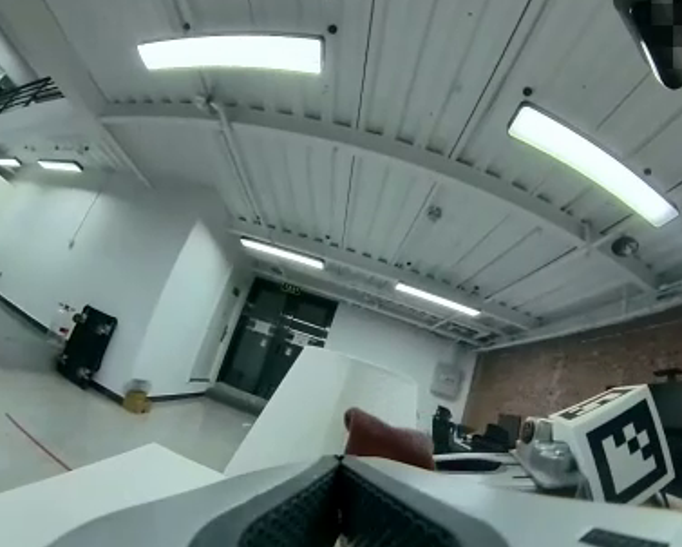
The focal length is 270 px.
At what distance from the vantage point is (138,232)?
9.822ft

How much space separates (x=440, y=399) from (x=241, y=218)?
4.206 meters

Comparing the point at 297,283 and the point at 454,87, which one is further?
the point at 297,283

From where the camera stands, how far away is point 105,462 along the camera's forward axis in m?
0.371

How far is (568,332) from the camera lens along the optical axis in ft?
9.005

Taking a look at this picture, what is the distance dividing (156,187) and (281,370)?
3283 millimetres

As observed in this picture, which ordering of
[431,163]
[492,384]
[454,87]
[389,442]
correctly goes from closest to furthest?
1. [389,442]
2. [454,87]
3. [431,163]
4. [492,384]

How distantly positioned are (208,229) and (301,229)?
4.035 feet

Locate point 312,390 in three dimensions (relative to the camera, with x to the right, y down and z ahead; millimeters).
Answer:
(-27, 109, 237)

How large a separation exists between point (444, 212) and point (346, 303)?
2359 mm

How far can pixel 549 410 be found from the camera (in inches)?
102.63

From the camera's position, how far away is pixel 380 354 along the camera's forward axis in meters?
4.199

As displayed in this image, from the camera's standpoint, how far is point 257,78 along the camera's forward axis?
6.063 ft

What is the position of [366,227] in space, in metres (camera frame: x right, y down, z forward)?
(0.297, -0.548, 3.245)

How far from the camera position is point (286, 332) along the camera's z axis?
4.393 m

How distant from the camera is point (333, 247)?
12.651ft

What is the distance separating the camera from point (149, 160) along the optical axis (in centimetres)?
299.8

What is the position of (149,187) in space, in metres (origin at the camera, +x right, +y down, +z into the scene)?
(-2.549, -1.254, 3.247)

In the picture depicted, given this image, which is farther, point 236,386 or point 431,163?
point 236,386

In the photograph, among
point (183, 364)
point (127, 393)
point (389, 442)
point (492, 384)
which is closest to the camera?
point (389, 442)

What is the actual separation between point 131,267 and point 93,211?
1.274 metres

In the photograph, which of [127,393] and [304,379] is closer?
[304,379]

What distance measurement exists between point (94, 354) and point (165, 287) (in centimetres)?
113.2
